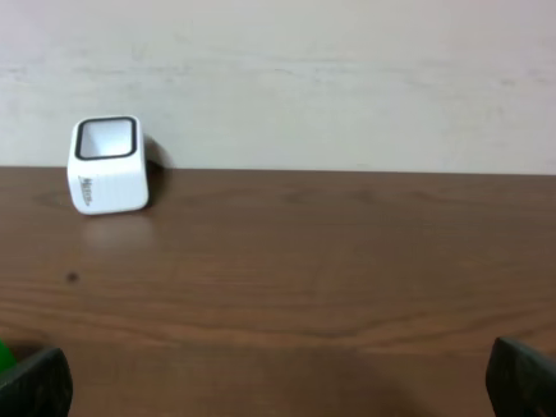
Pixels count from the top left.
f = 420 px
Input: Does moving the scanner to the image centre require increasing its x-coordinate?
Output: yes
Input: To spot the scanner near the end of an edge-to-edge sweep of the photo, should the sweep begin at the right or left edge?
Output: right
